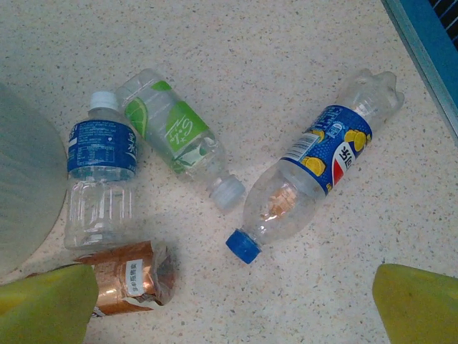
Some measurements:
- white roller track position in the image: Not in frame
- the blue-capped bottle @ (315,179) estimated length: 23 centimeters
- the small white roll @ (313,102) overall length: No small white roll in view
